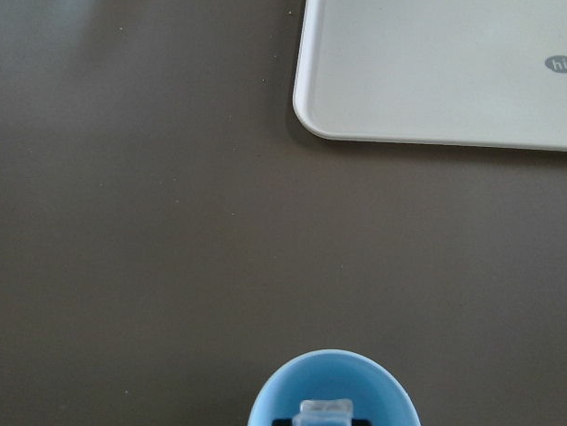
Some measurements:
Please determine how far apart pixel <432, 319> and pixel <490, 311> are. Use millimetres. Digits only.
37
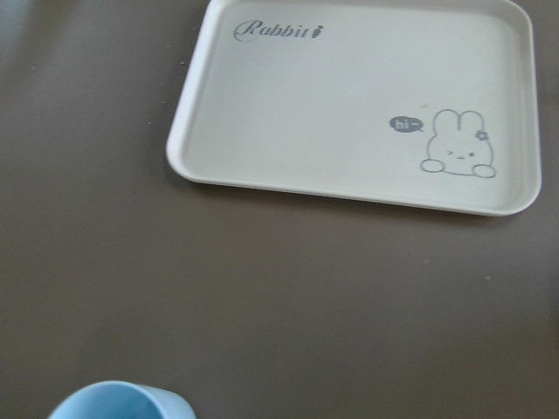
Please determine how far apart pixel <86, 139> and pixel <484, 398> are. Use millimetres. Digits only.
388
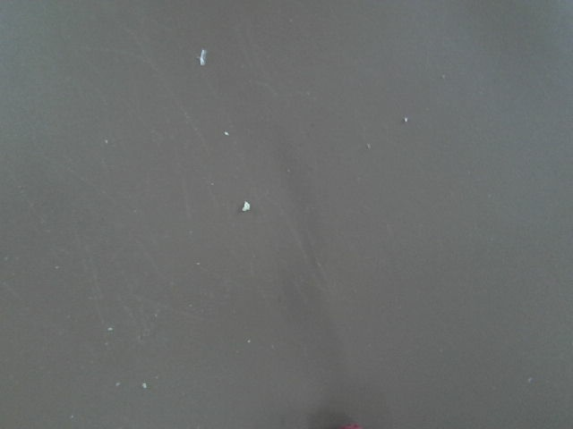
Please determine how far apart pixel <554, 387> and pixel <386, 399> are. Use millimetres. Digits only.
73
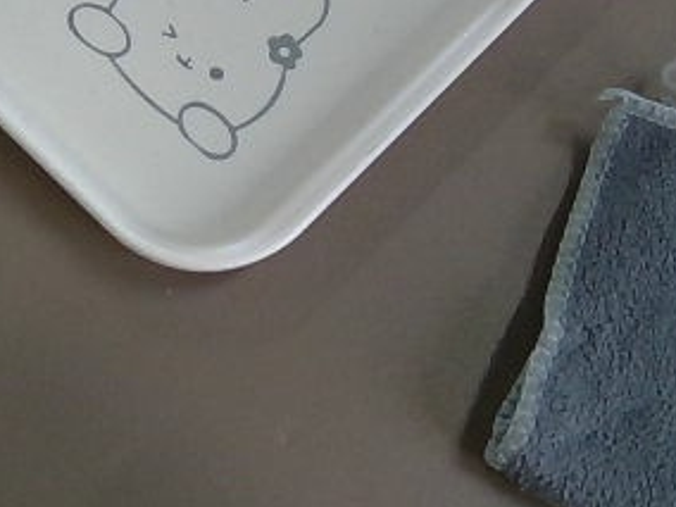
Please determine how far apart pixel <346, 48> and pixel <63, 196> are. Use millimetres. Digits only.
91
